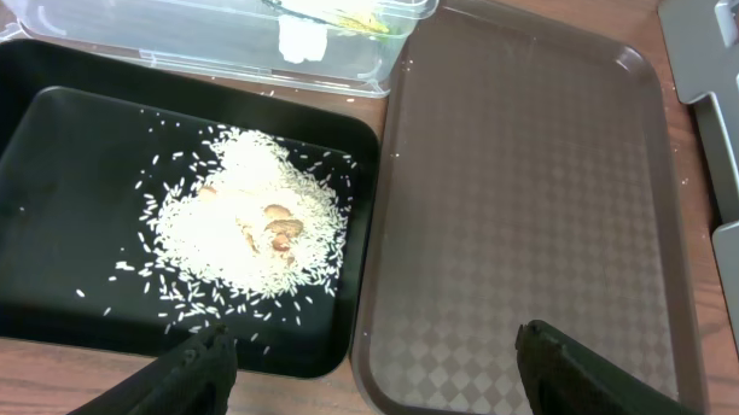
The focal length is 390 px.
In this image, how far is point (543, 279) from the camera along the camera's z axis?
0.334 metres

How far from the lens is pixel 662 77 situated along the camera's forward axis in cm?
45.2

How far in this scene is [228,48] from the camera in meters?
0.315

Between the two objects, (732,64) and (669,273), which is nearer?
(669,273)

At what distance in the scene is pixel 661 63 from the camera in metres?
0.460

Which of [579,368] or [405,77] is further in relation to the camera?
[405,77]

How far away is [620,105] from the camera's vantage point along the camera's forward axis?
42.1cm

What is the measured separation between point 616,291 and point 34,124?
489 millimetres

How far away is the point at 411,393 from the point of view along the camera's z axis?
0.282 metres

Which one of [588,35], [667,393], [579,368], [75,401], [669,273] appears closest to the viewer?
[579,368]

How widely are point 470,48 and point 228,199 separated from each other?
0.281 meters

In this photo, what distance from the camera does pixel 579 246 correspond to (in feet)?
1.155

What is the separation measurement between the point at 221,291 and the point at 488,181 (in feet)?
0.786

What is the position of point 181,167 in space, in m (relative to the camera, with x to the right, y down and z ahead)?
(-0.142, -0.031, 0.298)

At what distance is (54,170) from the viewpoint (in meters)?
0.279

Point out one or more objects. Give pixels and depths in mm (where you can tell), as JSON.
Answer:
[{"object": "black tray", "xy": [57, 228], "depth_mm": 267}, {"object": "clear tub", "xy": [202, 41]}]

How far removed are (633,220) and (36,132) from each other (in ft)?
1.678

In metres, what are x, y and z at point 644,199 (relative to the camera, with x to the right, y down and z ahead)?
(0.275, -0.008, 0.386)
